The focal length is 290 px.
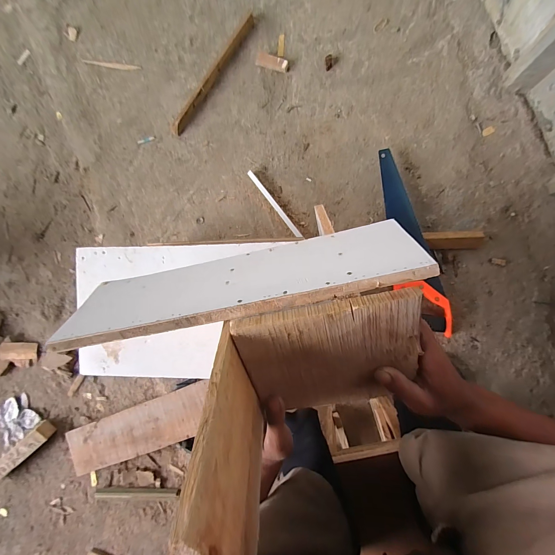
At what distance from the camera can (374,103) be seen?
27.38 inches

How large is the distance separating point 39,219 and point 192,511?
3.201ft

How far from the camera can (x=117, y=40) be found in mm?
802

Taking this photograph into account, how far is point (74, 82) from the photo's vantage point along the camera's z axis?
0.821 metres

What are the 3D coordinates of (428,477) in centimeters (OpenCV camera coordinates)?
(18.5, 24.6, 35.5)

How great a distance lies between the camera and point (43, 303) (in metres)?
0.838

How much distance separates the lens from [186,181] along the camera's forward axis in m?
0.764

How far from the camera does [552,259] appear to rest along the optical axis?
2.087 ft

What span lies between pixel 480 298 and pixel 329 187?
1.415 ft

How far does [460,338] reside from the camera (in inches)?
25.90

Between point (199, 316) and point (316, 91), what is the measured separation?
2.235 ft

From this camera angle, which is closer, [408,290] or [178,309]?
[408,290]

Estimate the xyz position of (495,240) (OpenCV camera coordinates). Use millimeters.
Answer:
(490, -84, 650)

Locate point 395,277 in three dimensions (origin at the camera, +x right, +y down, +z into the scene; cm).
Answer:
(11.0, 0.0, 26.8)

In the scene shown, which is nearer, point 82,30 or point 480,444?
point 480,444

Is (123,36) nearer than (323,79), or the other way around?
(323,79)

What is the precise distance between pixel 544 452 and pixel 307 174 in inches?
25.64

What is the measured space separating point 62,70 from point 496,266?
1257 millimetres

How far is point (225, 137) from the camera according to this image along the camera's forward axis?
0.750 metres

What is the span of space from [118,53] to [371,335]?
100.9 centimetres

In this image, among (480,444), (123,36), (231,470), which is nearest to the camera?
(231,470)

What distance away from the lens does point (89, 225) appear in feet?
2.697

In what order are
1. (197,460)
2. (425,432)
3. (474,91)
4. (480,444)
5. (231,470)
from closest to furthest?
1. (197,460)
2. (231,470)
3. (480,444)
4. (425,432)
5. (474,91)
